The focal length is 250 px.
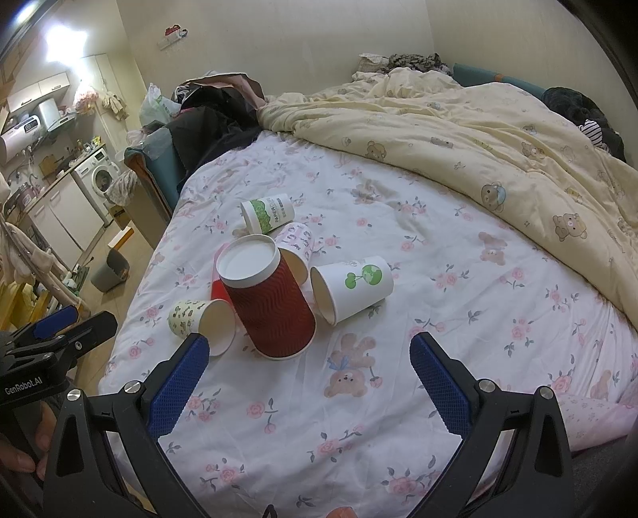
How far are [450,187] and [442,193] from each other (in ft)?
0.092

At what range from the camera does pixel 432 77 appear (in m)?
0.859

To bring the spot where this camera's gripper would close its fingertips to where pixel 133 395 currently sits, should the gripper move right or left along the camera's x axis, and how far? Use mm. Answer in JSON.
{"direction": "left", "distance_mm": 61}

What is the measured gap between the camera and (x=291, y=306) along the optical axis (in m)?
0.239

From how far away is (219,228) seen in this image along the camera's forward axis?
471 mm

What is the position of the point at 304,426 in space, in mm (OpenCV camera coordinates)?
(-5, 160, 205)

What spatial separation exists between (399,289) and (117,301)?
1.534 meters

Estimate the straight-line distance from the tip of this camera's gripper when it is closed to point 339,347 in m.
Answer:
0.151

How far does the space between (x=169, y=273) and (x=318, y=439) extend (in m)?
0.364

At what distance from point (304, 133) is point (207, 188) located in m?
0.343

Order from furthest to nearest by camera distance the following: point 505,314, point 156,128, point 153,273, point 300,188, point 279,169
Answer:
point 156,128, point 279,169, point 300,188, point 153,273, point 505,314

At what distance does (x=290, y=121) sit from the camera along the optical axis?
752mm

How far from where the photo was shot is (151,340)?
295 mm

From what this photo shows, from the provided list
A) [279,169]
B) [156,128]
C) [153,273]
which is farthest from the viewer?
[156,128]

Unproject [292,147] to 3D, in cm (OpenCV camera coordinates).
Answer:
(-5.3, -36.5, 70.1)

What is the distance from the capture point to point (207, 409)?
0.230 metres

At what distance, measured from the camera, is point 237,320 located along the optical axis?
0.319m

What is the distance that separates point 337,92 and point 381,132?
0.819m

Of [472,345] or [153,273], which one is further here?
[153,273]

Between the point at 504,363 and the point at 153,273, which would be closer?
the point at 504,363

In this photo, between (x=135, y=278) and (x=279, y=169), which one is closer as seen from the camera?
(x=279, y=169)

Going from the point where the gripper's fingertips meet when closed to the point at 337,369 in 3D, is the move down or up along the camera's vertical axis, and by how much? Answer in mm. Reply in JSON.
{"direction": "down", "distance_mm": 76}

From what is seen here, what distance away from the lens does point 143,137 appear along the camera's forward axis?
29.70 inches

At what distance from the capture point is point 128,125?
213.7 cm

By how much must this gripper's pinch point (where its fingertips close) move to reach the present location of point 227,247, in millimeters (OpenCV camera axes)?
(-79, -54, 98)

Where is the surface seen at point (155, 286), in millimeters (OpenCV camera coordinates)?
(-272, 37, 373)

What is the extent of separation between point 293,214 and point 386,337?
0.268m
